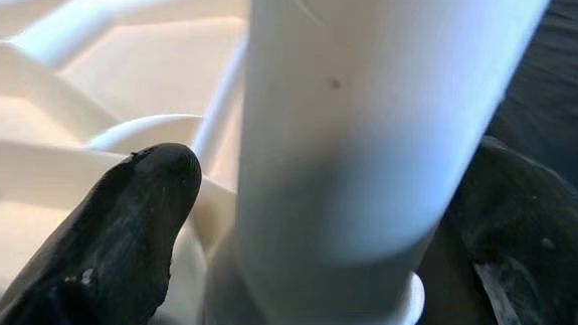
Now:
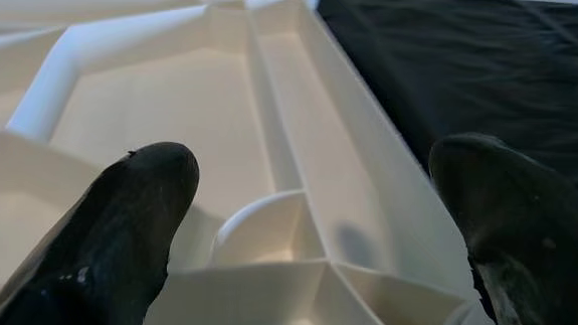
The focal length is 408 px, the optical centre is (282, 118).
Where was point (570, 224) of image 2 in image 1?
on the gripper
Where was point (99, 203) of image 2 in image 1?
on the gripper
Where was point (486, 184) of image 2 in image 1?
on the gripper
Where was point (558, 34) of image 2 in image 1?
out of view
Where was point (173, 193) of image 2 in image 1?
on the gripper
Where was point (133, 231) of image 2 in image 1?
on the gripper
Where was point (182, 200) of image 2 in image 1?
on the gripper
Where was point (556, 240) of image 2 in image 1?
on the gripper
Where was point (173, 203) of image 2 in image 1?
on the gripper
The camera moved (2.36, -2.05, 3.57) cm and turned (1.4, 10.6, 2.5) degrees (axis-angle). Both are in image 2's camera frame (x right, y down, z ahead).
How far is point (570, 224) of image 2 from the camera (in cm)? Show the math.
Match in image 1: it moves with the camera, so can't triangulate
Depth ≈ 6.2 cm
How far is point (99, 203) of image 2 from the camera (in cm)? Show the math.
Match in image 1: it moves with the camera, so can't triangulate
Depth ≈ 6.6 cm
